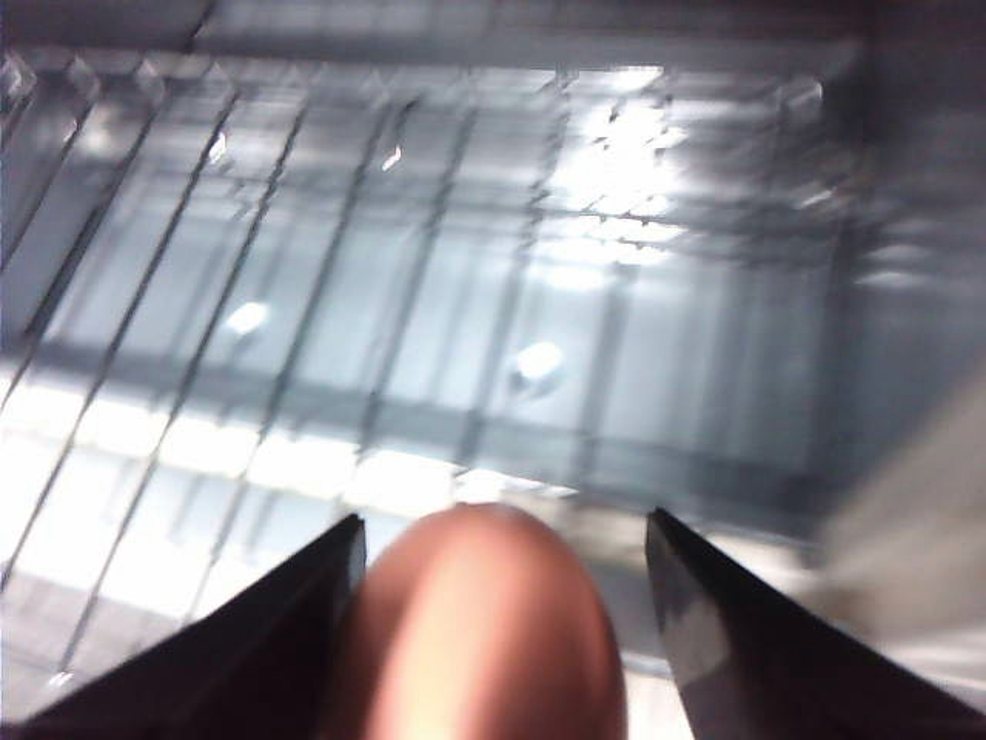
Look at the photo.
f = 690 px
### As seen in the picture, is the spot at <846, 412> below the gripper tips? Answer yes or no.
No.

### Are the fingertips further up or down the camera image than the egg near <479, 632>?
Up.

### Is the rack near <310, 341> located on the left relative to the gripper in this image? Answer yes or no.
Yes.

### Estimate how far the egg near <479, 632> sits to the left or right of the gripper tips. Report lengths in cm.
Left by 0.4 centimetres.

